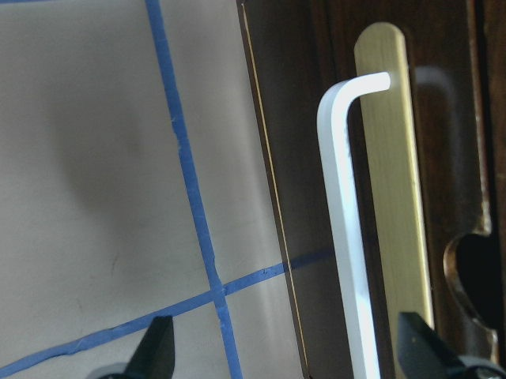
I need to line up with the drawer at (450, 118). How far sideways?
A) left by 6.0 cm B) right by 6.0 cm
B
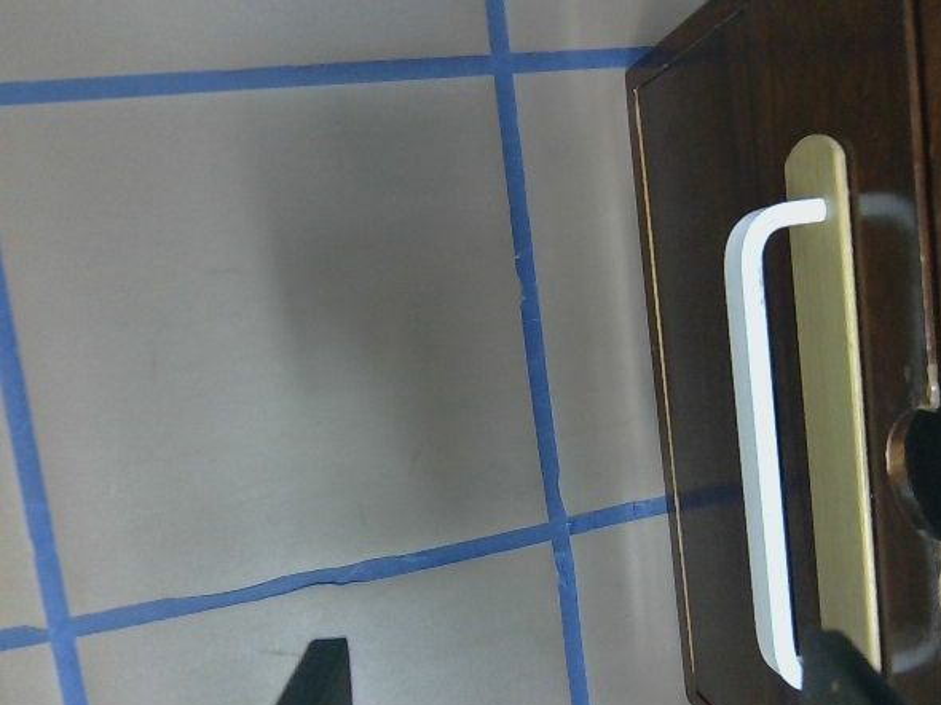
I need to line up with the dark drawer at (766, 447). How far sideways?
A) right by 6.9 cm B) left by 6.9 cm
A
